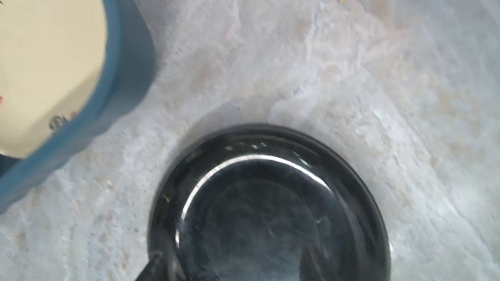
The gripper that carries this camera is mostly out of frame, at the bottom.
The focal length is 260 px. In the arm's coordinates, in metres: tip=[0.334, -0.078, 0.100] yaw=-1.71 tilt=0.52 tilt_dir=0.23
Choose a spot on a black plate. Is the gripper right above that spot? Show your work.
Black plate: pixel (263, 229)
Spot straight below the gripper: (258, 202)
Offset right in the picture: about 0.003 m
Offset up in the picture: about -0.019 m
Picture right, in the arm's axes = (cos(yaw), sin(yaw)) = (cos(-1.71), sin(-1.71)) = (-0.139, -0.990)
Picture up, in the arm's axes = (-sin(yaw), cos(yaw)) = (0.990, -0.139)
Move = offset right * picture right + offset up * picture up = 0.003 * (-0.139, -0.990) + (-0.019) * (0.990, -0.139) = (-0.019, 0.000) m
Target = tip + move = (0.334, -0.078) + (-0.019, 0.000) = (0.315, -0.078) m
Distance to move = sqrt((-0.019)^2 + 0.000^2) = 0.019 m
Lined up (within 0.02 m)? 0.019 < 0.02, so yes
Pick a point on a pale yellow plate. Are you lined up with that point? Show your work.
Pale yellow plate: pixel (21, 36)
Spot straight below the gripper: (258, 202)
Offset right in the picture: about -0.183 m
Offset up in the picture: about 0.111 m
Picture right, in the arm's axes = (cos(yaw), sin(yaw)) = (cos(-1.71), sin(-1.71)) = (-0.139, -0.990)
Picture up, in the arm's axes = (-sin(yaw), cos(yaw)) = (0.990, -0.139)
Move = offset right * picture right + offset up * picture up = -0.183 * (-0.139, -0.990) + 0.111 * (0.990, -0.139) = (0.135, 0.166) m
Target = tip + move = (0.334, -0.078) + (0.135, 0.166) = (0.469, 0.088) m
Distance to move = sqrt(0.135^2 + 0.166^2) = 0.214 m
Lined up (within 0.02 m)? 0.214 >= 0.02, so no
